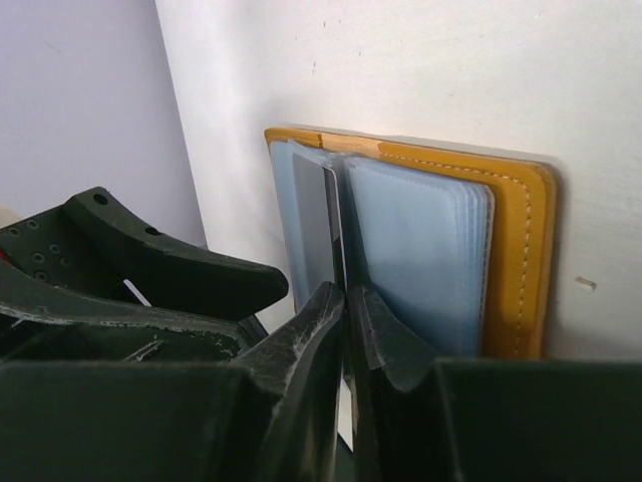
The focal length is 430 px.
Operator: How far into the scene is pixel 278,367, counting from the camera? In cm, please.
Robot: 7.6 cm
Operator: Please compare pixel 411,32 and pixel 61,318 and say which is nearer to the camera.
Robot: Pixel 411,32
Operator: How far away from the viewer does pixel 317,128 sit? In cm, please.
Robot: 17.4 cm
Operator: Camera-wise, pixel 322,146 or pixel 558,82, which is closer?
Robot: Pixel 558,82
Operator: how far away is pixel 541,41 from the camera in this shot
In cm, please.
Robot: 7.4 cm
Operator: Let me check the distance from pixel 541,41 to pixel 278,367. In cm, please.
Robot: 7.4 cm
